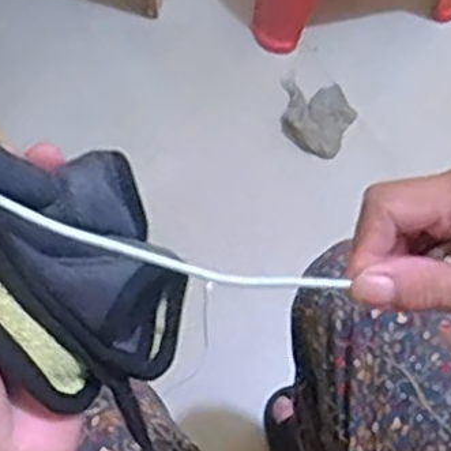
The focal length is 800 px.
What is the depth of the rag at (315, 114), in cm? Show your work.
Opposite edges: (331, 84), (331, 159)
Real span: about 12.4 cm
Span in the image = 159 - 84 = 75 px
Distance from the camera = focal length * real span / span in the image = 800 * 12.4 / 75 = 132.3 cm
